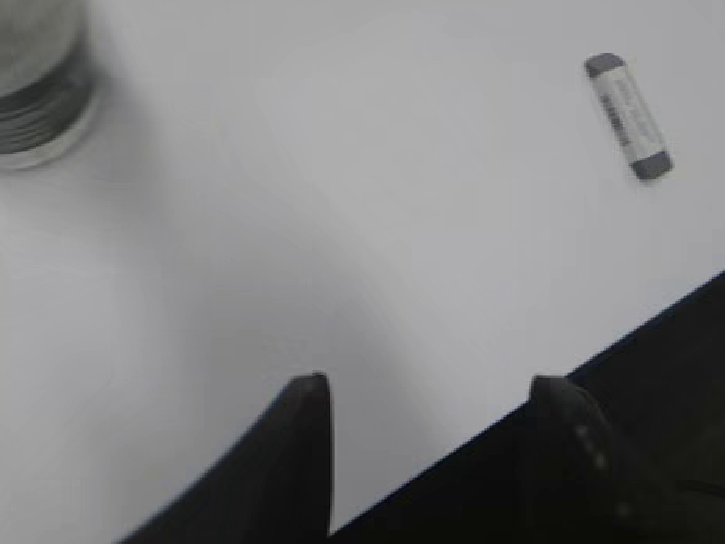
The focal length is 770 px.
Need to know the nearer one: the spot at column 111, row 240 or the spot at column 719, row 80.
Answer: spot at column 111, row 240
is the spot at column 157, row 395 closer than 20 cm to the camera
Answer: No
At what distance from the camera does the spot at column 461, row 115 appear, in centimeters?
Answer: 33.7
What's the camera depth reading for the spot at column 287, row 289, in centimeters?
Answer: 30.9
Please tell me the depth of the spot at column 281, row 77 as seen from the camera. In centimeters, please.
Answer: 32.0
